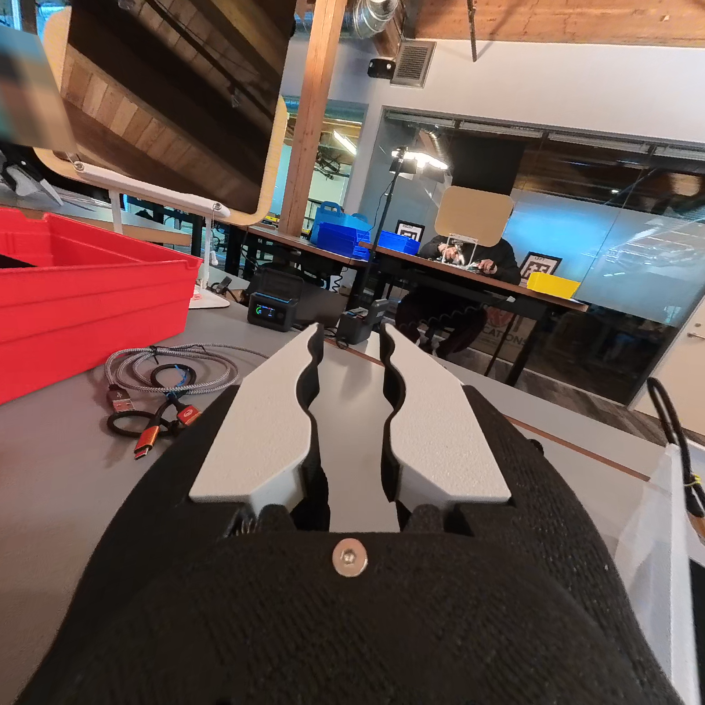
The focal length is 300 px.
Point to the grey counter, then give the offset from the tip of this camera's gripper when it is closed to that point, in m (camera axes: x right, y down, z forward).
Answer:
(57, 477), offset (-0.177, 0.088, 0.024)

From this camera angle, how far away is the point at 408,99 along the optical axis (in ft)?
11.127

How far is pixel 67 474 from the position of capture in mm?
180

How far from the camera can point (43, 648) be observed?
0.378ft

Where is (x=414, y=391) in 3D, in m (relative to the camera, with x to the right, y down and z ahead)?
(0.019, 0.012, 0.092)

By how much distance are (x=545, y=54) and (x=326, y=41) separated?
213.5cm

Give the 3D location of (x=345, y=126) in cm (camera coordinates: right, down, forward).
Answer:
(-9.0, -298.0, 390.0)

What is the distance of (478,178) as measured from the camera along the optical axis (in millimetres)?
1404

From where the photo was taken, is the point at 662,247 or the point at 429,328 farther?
the point at 662,247

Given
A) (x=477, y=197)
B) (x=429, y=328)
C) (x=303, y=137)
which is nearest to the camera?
(x=477, y=197)

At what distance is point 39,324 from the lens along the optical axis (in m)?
0.214

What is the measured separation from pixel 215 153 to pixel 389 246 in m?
1.622

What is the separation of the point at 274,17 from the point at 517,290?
1380mm

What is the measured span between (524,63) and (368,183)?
1868mm

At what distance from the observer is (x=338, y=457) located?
0.260 meters

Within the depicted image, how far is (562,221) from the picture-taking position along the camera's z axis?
3.137 metres

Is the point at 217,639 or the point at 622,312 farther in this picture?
the point at 622,312

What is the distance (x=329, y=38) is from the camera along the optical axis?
241.8cm
